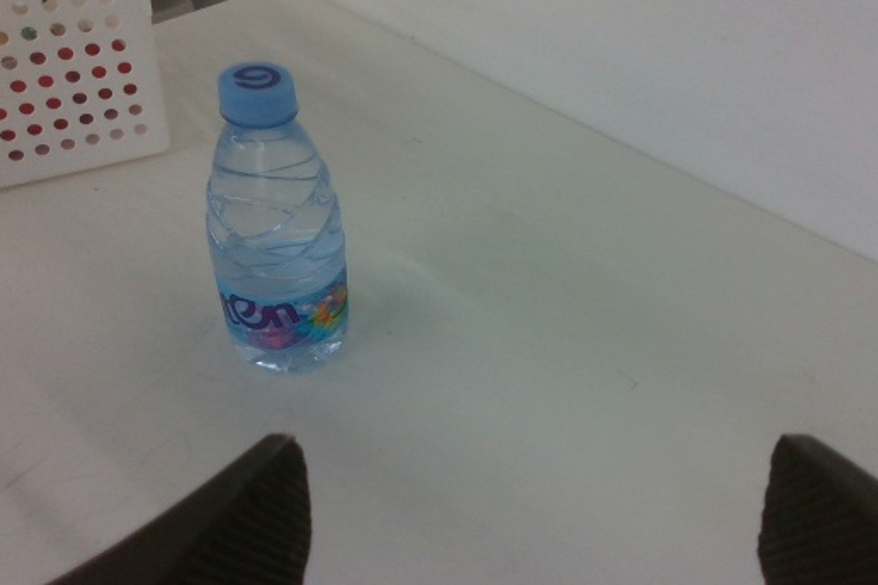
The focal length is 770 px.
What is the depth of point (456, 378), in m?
0.433
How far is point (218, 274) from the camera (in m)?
0.382
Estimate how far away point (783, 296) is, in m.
0.503
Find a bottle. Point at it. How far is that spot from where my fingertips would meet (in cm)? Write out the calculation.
Where the fingertips would meet: pixel (543, 484), depth ≈ 11.9 cm
Bottle: pixel (281, 230), depth ≈ 35.7 cm
Ahead = object depth − fingertip depth = 35.7 − 11.9 = 23.8 cm
Right of the fingertips ≈ -10.8 cm
Down from the fingertips ≈ -5.4 cm
Distance = √(ahead² + right² + down²) = √(23.8² + (-10.8)² + (-5.4)²) = 26.7 cm
